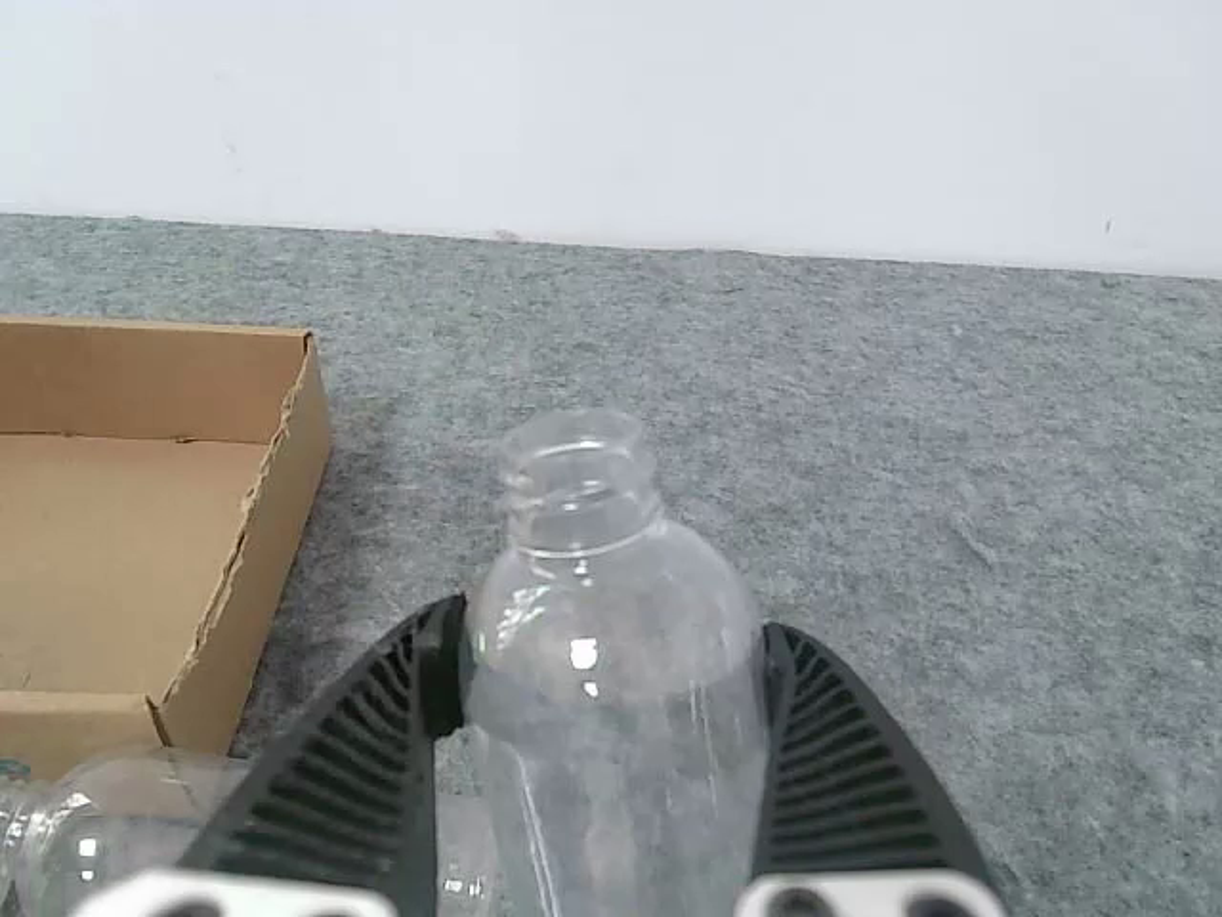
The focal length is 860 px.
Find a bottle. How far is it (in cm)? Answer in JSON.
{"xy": [617, 686], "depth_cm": 12.0}
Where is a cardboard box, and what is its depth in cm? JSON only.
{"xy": [163, 447], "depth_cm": 32.7}
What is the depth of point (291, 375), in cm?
31.0
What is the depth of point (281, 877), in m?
0.08
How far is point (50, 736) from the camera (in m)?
0.19
